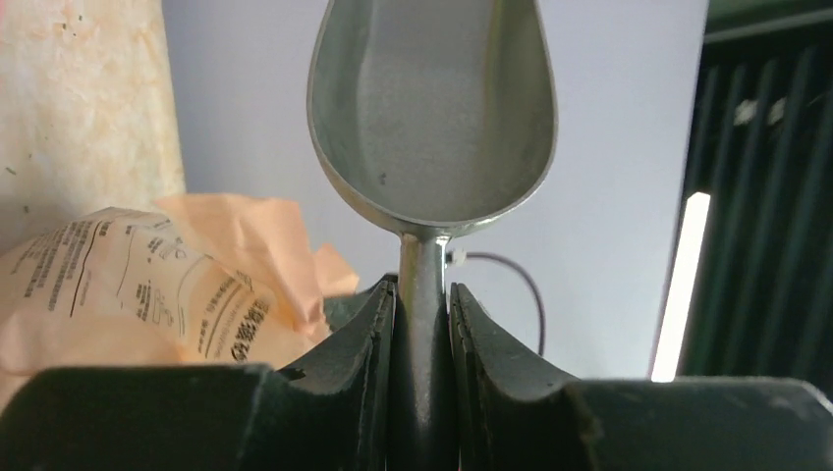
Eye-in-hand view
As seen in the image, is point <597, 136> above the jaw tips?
yes

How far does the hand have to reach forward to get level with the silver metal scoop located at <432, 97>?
roughly 66 millimeters

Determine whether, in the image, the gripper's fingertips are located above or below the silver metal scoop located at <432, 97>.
below

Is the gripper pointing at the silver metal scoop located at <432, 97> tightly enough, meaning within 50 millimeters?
yes

